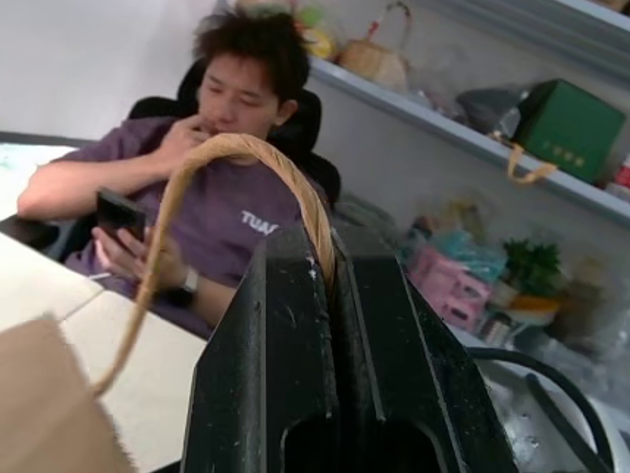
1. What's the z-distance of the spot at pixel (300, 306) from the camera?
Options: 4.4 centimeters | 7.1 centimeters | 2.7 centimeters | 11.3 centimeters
7.1 centimeters
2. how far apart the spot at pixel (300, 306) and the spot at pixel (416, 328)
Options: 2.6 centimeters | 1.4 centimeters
1.4 centimeters
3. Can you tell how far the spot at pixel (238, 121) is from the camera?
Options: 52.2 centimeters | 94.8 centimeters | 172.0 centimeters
94.8 centimeters
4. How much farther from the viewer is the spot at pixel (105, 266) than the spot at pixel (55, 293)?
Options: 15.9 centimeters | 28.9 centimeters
28.9 centimeters
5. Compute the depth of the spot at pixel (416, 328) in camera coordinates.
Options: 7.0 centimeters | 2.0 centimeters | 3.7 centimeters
7.0 centimeters
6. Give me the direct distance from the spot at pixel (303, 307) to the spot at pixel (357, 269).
1.0 centimeters
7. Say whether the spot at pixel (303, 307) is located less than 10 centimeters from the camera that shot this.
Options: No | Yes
Yes
